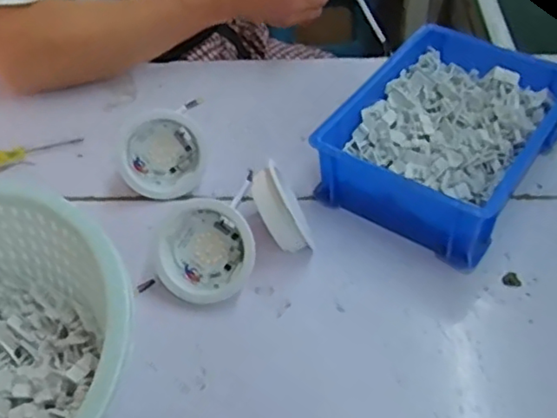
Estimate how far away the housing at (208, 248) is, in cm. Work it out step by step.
Opposite edges: (204, 198), (204, 304)
Real size ≈ 7.5 cm
Size in the image = 304 − 198 = 106 px
Focal length ≈ 610 px
Distance from the camera = focal length × real size / size in the image = 610 × 7.5 / 106 = 43.2 cm
